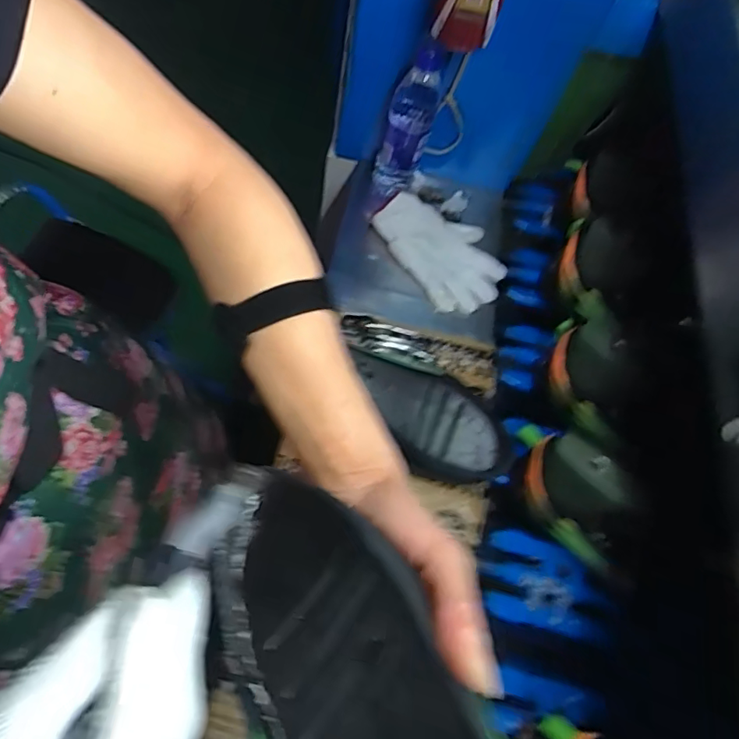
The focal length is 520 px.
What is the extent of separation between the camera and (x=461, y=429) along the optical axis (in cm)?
63.2

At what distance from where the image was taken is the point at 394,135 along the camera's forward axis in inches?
27.46

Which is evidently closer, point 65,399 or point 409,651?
point 409,651

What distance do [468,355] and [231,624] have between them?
0.502m

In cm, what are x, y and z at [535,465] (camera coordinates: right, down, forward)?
(17.2, 9.9, 60.5)

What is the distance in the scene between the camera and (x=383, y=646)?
9.78 inches

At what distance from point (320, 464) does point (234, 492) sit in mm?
53

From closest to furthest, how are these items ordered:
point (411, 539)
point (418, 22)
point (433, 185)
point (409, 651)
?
point (409, 651)
point (411, 539)
point (418, 22)
point (433, 185)

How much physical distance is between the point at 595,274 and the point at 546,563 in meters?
0.367

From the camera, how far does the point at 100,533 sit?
0.399 m

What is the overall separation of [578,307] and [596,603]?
0.360 metres

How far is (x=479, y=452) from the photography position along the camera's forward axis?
2.060 feet

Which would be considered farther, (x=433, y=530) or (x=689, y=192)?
(x=689, y=192)

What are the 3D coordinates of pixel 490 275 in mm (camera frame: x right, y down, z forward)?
(164, -135, 753)

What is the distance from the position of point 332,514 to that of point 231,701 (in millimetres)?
371

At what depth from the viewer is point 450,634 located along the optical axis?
0.224m

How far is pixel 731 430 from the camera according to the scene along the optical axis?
36.1 centimetres

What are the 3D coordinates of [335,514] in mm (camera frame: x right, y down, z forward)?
(-19, 71, 271)

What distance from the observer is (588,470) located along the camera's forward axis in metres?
0.576

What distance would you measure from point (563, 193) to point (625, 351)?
1.156 feet

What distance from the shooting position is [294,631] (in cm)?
27.3

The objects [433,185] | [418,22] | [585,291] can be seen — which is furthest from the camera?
[433,185]

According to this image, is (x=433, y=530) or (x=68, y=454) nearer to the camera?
(x=433, y=530)
